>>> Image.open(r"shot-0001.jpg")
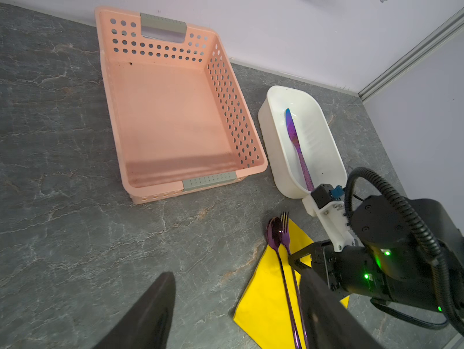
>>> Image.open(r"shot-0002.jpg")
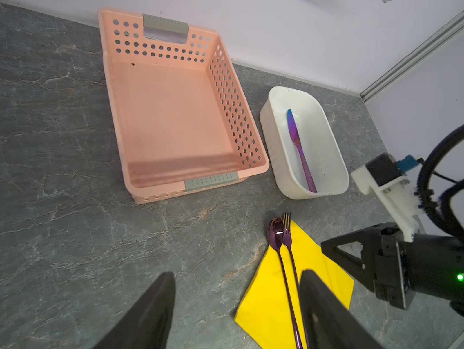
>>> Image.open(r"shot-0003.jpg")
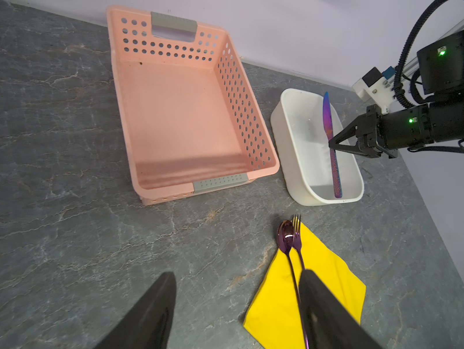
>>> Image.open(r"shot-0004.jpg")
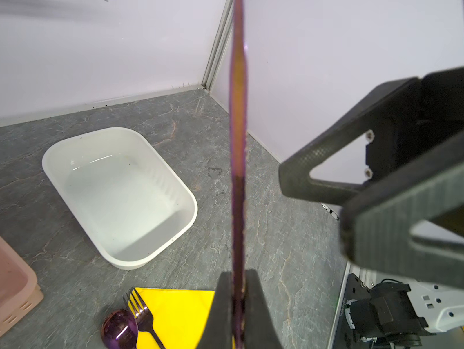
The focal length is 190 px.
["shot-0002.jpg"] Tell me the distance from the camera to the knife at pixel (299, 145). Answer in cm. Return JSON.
{"estimate_cm": 47.8}
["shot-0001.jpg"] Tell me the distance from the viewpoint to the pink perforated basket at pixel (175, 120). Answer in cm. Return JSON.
{"estimate_cm": 37.4}
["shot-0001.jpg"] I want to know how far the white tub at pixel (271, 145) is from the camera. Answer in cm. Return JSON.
{"estimate_cm": 41.3}
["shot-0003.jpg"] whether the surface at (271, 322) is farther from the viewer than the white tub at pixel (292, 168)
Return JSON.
{"estimate": false}
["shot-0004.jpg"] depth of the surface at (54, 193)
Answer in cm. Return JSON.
{"estimate_cm": 34.2}
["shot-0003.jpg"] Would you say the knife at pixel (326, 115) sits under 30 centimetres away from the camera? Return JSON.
{"estimate": false}
